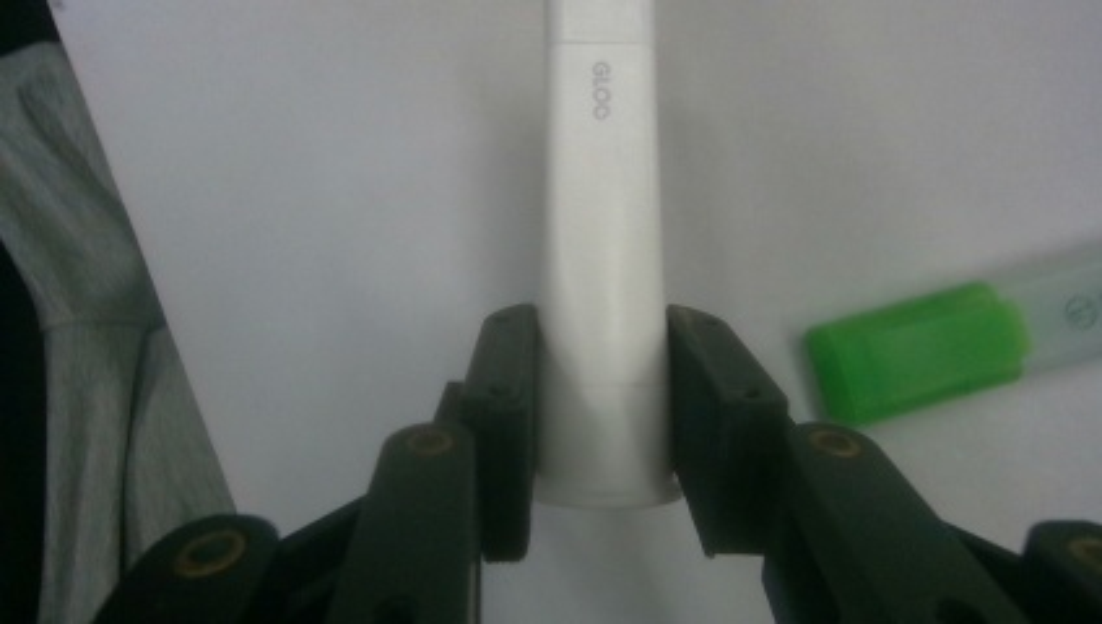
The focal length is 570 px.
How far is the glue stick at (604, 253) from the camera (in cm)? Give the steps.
True size ≈ 1.6 cm
Edge pixels: (547, 253), (661, 253)
Apparent size = 661 - 547 = 114 px
Depth = focal length × true size / apparent size = 570 × 1.6 / 114 = 8.0 cm
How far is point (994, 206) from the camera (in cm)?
14.1
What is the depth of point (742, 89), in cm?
14.0
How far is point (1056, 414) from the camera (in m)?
0.135
